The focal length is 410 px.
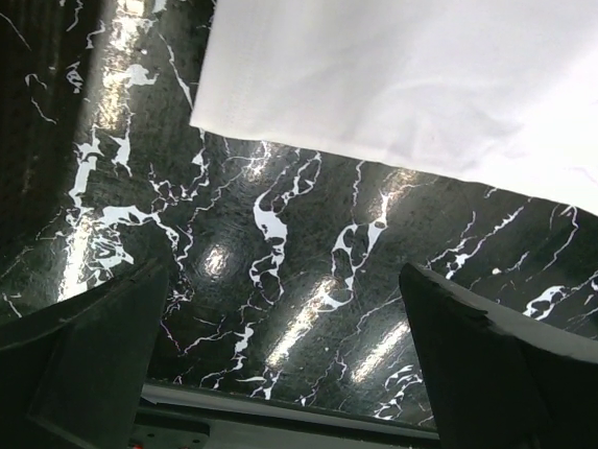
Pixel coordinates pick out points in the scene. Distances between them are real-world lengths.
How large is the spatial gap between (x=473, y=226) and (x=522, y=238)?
0.038 metres

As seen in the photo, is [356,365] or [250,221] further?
[356,365]

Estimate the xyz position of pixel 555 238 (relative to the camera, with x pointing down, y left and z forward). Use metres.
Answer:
(0.009, -0.164, 0.262)

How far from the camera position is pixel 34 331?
77 mm

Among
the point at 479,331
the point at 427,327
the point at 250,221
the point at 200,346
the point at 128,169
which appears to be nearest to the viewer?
the point at 479,331

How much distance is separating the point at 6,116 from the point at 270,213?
133mm

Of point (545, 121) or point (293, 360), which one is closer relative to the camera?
point (545, 121)

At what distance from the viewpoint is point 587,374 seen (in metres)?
0.059

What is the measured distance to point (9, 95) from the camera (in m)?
0.173

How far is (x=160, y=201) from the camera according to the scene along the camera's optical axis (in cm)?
21.5

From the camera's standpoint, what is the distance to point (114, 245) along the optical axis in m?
0.231

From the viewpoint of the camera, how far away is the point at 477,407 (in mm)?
92

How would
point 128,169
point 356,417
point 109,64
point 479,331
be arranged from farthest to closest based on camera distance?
point 356,417 → point 128,169 → point 109,64 → point 479,331

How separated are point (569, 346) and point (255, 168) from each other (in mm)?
162

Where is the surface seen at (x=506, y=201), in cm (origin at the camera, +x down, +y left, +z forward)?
(-1.4, -12.1, 23.9)

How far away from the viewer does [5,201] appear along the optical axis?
0.674 feet

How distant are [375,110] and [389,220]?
7.1cm

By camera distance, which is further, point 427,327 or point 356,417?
point 356,417

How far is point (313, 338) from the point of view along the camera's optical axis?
303mm

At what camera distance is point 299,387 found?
344mm

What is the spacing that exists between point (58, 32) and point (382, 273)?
0.215 m

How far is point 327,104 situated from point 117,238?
138 mm

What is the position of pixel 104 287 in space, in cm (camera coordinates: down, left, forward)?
(1.7, 5.3, 11.0)
